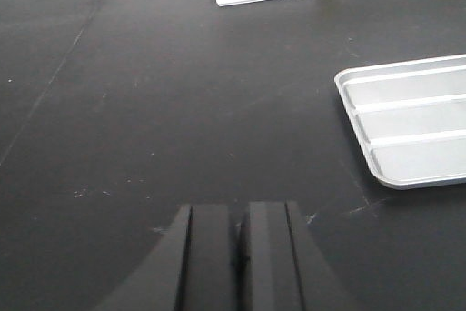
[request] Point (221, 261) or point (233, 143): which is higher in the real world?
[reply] Point (221, 261).
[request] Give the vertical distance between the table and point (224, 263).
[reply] 0.148 m.
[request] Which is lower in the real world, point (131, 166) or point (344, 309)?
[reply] Point (131, 166).
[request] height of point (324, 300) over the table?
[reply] 0.153 m.
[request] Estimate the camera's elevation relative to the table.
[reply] 0.225 m.
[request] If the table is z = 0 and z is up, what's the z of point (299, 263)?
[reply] 0.149 m.
